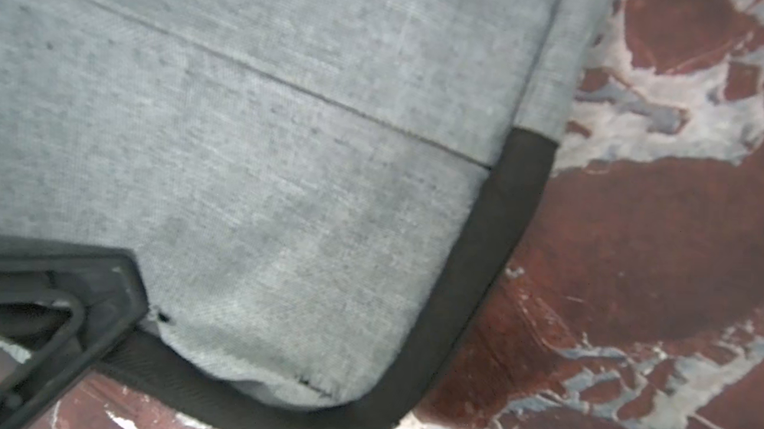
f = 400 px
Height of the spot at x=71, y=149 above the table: 1 inch
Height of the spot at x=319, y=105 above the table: 1 inch
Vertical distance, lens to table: 4 inches
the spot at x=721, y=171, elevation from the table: 0 inches
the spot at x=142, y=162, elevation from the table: 1 inch
